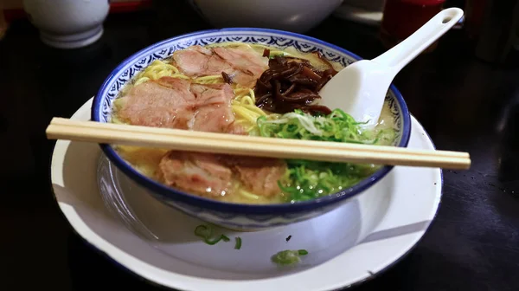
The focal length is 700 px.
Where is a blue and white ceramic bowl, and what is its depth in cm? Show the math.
Pixel: (237, 210)
Opposite edges: (94, 98), (390, 168)
Span in pixels = sqrt((390 - 94)**2 + (168 - 98)**2) = 304 px
Actual span ~ 16.0 cm
Distance = focal length * actual span / span in pixels = 700 * 16.0 / 304 = 36.8 cm
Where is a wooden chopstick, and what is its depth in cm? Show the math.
Pixel: (250, 145)
Opposite edges: (46, 132), (468, 163)
Span in pixels = sqrt((468 - 46)**2 + (163 - 132)**2) = 423 px
Actual span ~ 21.9 cm
Distance = focal length * actual span / span in pixels = 700 * 21.9 / 423 = 36.2 cm
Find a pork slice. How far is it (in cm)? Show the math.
Pixel: (222, 62)
Opposite edges: (173, 58), (267, 67)
Span in pixels = sqrt((267 - 173)**2 + (67 - 58)**2) = 94 px
Actual span ~ 6.3 cm
Distance = focal length * actual span / span in pixels = 700 * 6.3 / 94 = 46.9 cm
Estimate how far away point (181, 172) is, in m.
0.361
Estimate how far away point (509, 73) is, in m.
0.634
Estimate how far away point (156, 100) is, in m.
0.415
